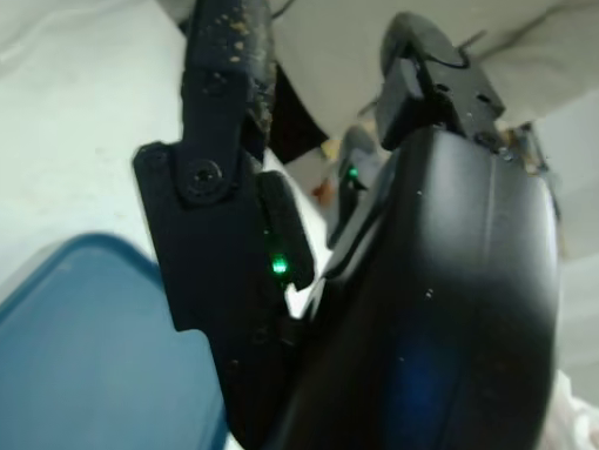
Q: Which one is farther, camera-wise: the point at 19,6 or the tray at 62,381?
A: The point at 19,6.
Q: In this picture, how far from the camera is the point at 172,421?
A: About 9.2 inches.
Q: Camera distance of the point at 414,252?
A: About 2.4 inches.
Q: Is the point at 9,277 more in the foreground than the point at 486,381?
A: Nope.
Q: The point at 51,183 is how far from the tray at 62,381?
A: About 4.8 inches.
